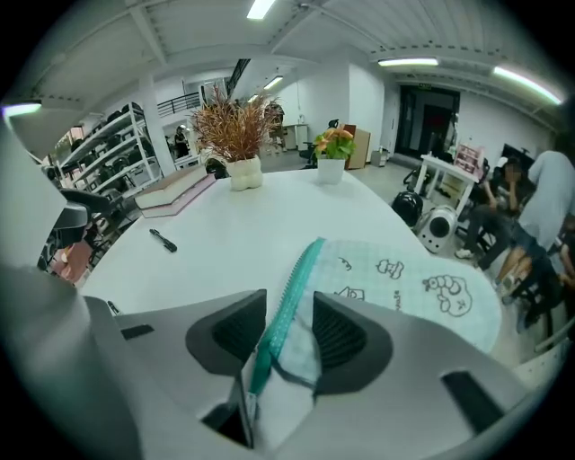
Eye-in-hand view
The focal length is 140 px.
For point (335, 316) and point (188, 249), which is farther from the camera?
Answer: Point (188, 249).
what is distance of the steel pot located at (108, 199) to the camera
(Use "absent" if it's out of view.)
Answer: absent
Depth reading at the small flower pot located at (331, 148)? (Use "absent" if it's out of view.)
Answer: 278 millimetres.
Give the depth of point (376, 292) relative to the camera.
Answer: 120 millimetres.
